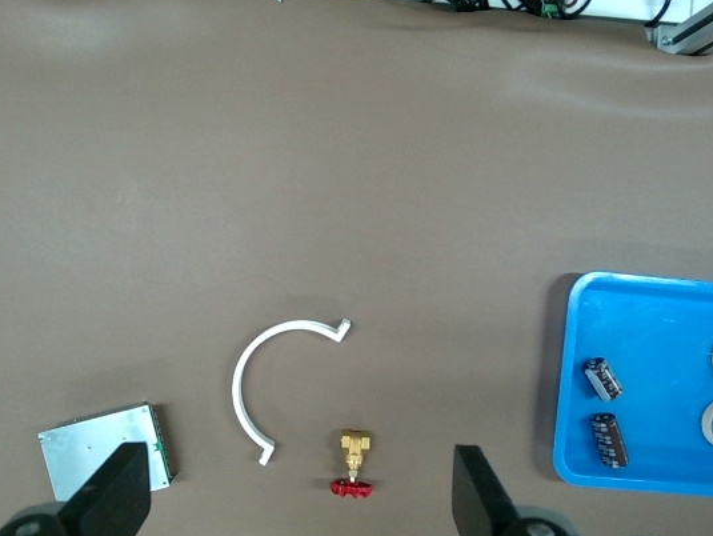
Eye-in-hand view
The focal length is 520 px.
Estimate the distance from the camera to the spot at (x=100, y=166). -> about 613 mm
What's the depth to the spot at (x=652, y=427)? -> about 671 mm
Find the distance between the spot at (x=503, y=255) and the camera. -> about 658 mm
Depth reading at the spot at (x=307, y=368)? -> about 633 mm
quick q: the spot at (x=304, y=286) under 1000 mm from the cam? -> yep
What's the as-the-crow-flies distance from the spot at (x=304, y=286) to the spot at (x=307, y=368)? -> about 102 mm
